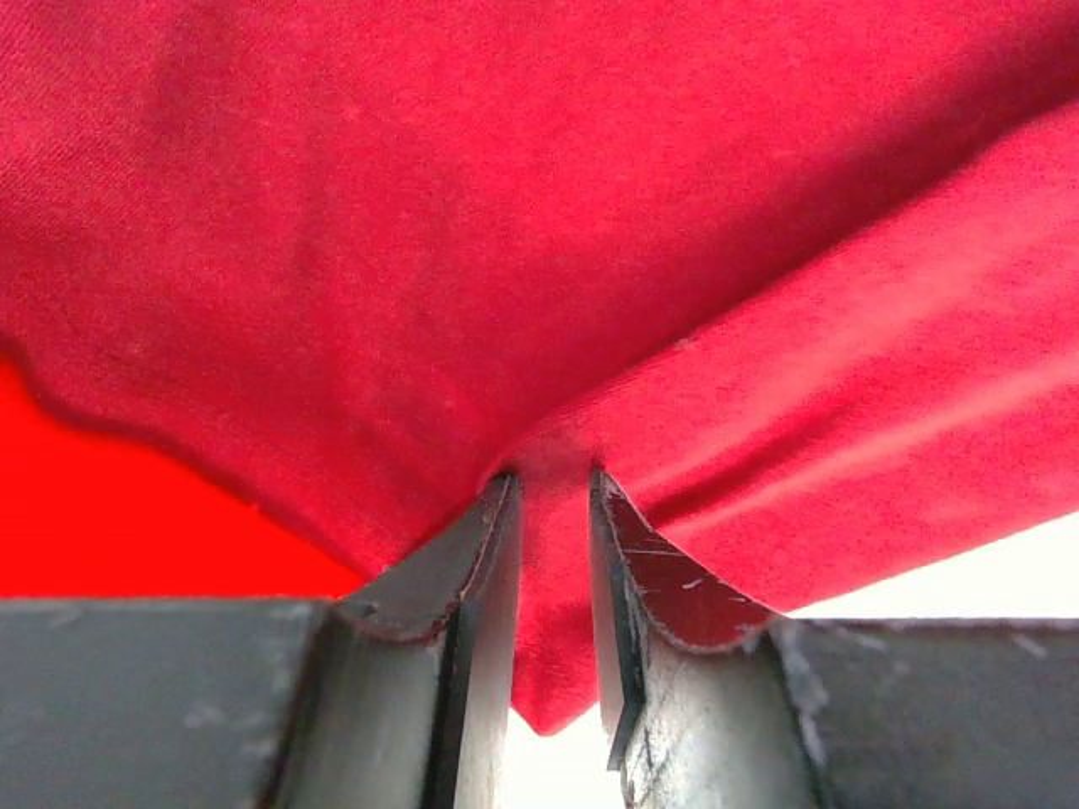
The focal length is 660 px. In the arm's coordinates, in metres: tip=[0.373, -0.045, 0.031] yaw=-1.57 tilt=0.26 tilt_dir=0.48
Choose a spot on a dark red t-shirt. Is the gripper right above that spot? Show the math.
Dark red t-shirt: at (506, 219)
Going straight down, the gripper lands at: (554, 476)
Gap right in the picture ≈ -0.009 m
Gap up in the picture ≈ 0.059 m
Picture right, in the arm's axes = (cos(yaw), sin(yaw)) = (cos(-1.57), sin(-1.57)) = (0.001, -1.000)
Picture up, in the arm's axes = (-sin(yaw), cos(yaw)) = (1.000, 0.001)
Move = gap right × picture right + gap up × picture up = -0.009 × (0.001, -1.000) + 0.059 × (1.000, 0.001) = (0.059, 0.009) m
Goal = tip + move = (0.373, -0.045) + (0.059, 0.009) = (0.432, -0.036) m
Length of the move = √(0.059² + 0.009²) = 0.060 m
Lined up (within 0.02 m)? 0.060 ≥ 0.02, so no
